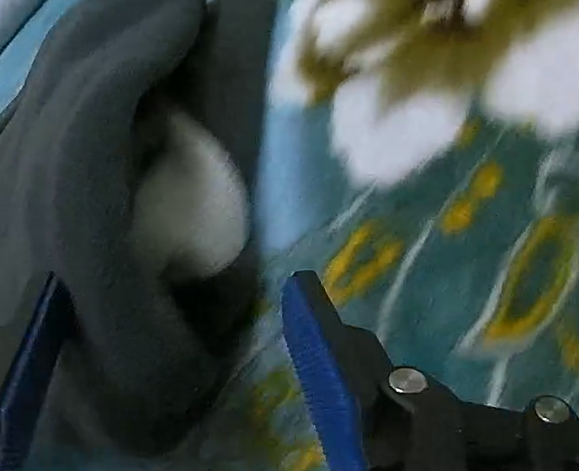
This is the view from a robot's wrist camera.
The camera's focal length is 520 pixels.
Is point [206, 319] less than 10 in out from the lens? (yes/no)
yes
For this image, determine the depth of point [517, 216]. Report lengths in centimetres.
12.8 cm
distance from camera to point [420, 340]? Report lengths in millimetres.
137 mm
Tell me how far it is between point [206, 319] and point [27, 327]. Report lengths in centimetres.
9.5 cm
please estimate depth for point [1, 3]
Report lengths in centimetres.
60.2 cm
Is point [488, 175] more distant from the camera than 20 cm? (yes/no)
no
